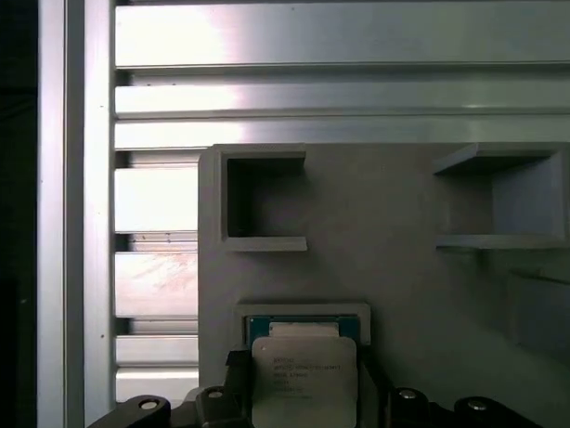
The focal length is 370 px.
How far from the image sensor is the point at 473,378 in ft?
0.544

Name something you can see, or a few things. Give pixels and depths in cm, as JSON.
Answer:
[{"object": "grey tray", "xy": [395, 282], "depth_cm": 16.7}, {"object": "cpu", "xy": [304, 384], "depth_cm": 14.7}]

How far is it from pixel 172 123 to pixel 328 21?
0.296ft

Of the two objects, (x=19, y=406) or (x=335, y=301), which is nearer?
(x=335, y=301)

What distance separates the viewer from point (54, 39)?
17.7 cm

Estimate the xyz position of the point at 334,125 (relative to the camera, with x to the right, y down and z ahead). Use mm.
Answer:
(24, -42, 178)

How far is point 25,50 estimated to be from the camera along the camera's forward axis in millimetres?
1017

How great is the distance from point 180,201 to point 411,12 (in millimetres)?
145

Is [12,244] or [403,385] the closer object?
[403,385]

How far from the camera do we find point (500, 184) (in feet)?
0.529

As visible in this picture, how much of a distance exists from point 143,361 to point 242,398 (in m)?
0.081

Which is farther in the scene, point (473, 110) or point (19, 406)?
point (19, 406)

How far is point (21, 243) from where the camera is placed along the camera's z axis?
3.315 feet

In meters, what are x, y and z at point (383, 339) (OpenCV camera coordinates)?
(0.045, 0.057, 0.166)

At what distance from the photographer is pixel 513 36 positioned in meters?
0.180

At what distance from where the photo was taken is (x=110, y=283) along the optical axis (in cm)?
17.4

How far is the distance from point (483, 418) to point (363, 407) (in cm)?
4.7

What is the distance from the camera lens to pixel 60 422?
0.170 metres
